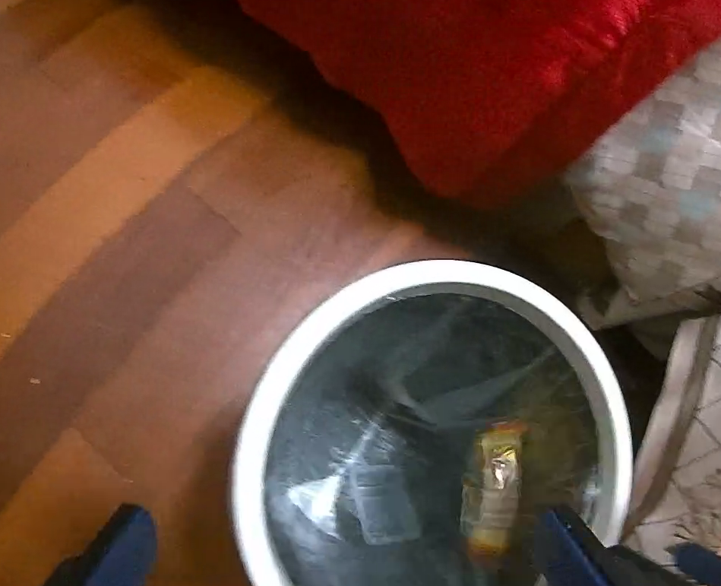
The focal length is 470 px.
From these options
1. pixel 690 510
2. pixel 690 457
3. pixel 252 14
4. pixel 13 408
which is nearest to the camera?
pixel 690 510

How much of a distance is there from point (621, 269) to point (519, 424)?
0.216 metres

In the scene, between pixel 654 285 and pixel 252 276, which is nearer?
pixel 654 285

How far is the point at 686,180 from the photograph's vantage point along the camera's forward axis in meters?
0.325

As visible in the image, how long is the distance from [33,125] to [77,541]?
541mm

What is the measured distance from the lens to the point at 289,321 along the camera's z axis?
50.8 cm

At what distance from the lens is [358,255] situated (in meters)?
0.554

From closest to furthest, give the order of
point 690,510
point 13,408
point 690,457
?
point 690,510, point 690,457, point 13,408

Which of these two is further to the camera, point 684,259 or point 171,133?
point 171,133

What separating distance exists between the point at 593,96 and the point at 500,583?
1.279 ft

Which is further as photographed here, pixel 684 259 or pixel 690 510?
pixel 684 259

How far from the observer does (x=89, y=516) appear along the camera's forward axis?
38.8 cm

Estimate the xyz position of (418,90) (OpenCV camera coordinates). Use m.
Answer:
(0.061, -0.215, 0.458)

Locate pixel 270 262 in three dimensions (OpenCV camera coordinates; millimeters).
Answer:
(-102, -36, 524)

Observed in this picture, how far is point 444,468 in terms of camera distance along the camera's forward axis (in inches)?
16.86

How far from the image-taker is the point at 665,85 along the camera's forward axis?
1.005 ft

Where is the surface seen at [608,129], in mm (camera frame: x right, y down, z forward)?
(221, -156, 363)

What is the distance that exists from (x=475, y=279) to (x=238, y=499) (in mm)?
170

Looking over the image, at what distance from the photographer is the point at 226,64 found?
0.599 meters

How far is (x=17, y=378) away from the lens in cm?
41.1

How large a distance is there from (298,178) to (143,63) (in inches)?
12.15

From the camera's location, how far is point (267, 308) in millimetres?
507

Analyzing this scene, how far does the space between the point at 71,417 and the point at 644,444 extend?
604 mm
